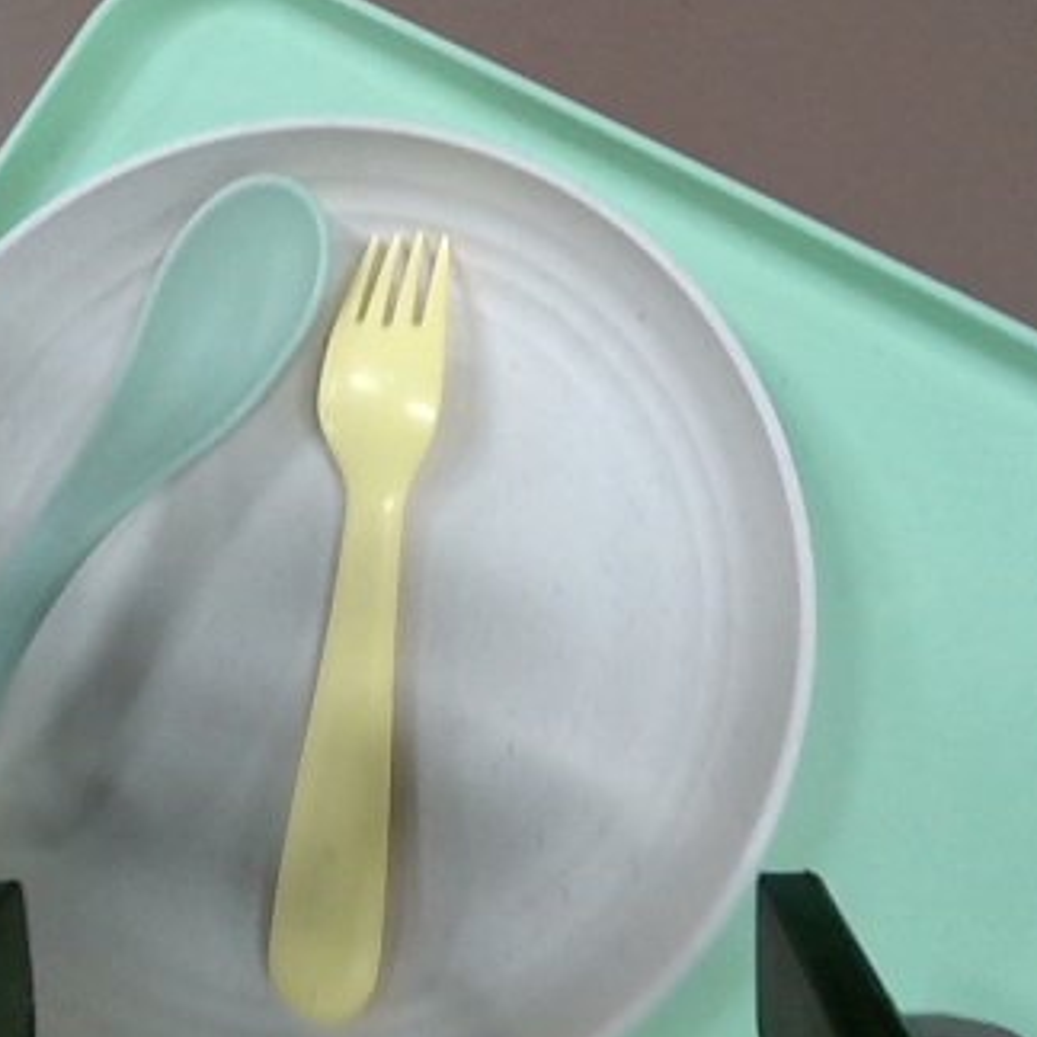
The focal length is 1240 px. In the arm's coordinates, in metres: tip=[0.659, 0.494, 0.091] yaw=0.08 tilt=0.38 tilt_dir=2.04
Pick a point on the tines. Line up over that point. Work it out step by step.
Tines: at (398, 276)
Spot straight below the gripper: (483, 861)
Gap right in the image ≈ -0.015 m
Gap up in the image ≈ 0.118 m
Image right, in the arm's axes = (cos(yaw), sin(yaw)) = (cos(0.08), sin(0.08)) = (0.997, 0.080)
Image up, in the arm's axes = (-sin(yaw), cos(yaw)) = (-0.080, 0.997)
Move = gap right * image right + gap up * image up = -0.015 * (0.997, 0.080) + 0.118 * (-0.080, 0.997) = (-0.024, 0.116) m
Goal = tip + move = (0.659, 0.494) + (-0.024, 0.116) = (0.635, 0.610) m
Length of the move = sqrt((-0.024)^2 + 0.116^2) = 0.118 m
Lined up to begin with (within 0.02 m)? 0.118 >= 0.02, so no
